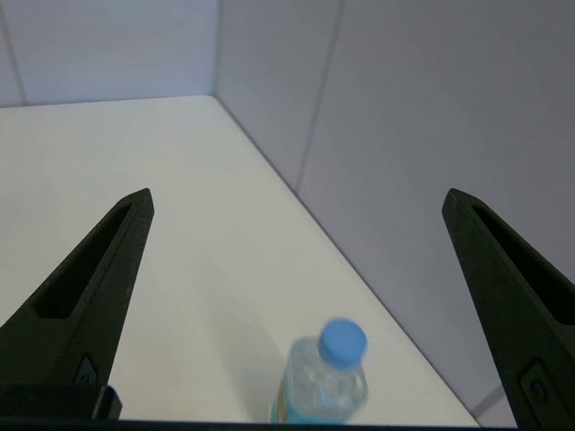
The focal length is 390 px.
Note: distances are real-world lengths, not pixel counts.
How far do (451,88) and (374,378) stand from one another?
1.081 feet

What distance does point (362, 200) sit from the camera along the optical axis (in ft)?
1.80

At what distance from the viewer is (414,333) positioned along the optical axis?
496mm

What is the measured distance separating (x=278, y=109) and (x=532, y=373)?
2.185 ft

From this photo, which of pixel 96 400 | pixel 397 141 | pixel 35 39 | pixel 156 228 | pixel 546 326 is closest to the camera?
pixel 96 400

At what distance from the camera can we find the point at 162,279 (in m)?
0.51

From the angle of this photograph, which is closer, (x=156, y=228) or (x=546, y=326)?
(x=546, y=326)

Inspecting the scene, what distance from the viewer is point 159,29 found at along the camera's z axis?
0.81 m

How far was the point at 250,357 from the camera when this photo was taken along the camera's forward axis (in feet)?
1.46

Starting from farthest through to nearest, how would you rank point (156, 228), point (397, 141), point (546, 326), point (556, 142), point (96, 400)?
point (156, 228) > point (397, 141) > point (556, 142) > point (546, 326) > point (96, 400)

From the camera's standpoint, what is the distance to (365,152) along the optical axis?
52.6 centimetres

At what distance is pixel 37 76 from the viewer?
29.77 inches

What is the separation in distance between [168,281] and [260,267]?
13.5cm

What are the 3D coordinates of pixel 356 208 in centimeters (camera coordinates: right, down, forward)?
(9.7, -1.0, 56.0)

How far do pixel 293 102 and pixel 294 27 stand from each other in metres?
0.12

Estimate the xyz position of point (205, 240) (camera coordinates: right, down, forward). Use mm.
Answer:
(-127, 39, 590)

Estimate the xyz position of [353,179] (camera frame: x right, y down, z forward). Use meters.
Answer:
(0.093, -0.051, 0.556)

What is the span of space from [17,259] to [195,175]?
334 mm

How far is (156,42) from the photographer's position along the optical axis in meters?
0.82

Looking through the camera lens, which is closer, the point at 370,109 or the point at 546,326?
the point at 546,326

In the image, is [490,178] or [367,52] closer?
[490,178]

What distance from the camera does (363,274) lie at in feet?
1.88

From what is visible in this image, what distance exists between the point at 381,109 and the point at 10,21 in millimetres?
702
